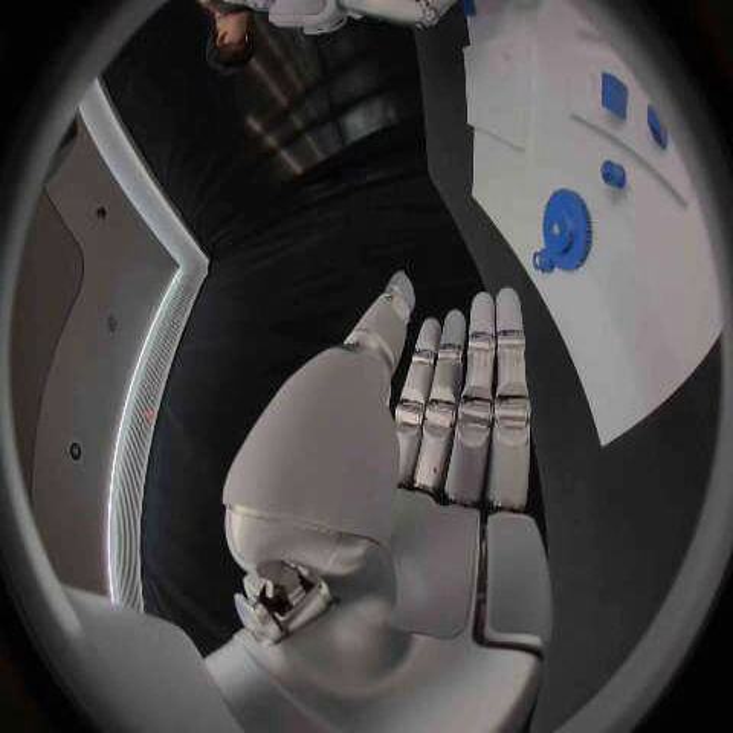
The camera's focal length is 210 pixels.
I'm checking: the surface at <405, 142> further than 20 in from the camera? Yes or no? yes
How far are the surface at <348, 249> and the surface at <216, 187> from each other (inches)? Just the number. 52
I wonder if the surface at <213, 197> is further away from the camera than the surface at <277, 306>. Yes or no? yes
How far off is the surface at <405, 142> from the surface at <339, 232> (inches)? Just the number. 29
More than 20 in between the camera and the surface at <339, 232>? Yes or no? yes
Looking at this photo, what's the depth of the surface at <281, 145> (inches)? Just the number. 42
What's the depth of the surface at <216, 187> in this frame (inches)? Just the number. 46
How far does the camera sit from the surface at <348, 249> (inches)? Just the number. 41
